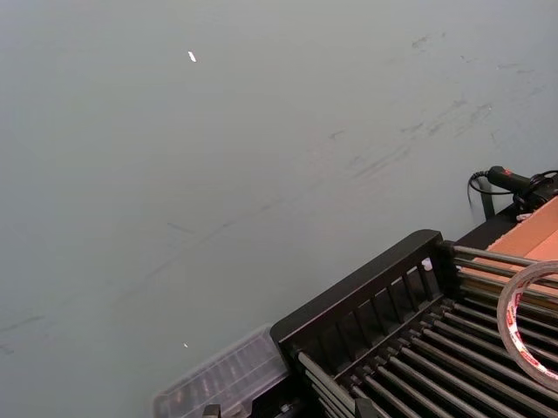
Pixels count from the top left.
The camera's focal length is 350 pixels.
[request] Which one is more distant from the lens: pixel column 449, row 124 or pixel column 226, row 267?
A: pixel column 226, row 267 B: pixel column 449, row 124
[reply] B
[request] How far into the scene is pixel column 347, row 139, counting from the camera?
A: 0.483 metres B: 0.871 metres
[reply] A
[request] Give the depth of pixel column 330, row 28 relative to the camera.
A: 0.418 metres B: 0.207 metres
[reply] A
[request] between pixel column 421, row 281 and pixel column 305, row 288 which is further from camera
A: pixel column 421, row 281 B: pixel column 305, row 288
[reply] B
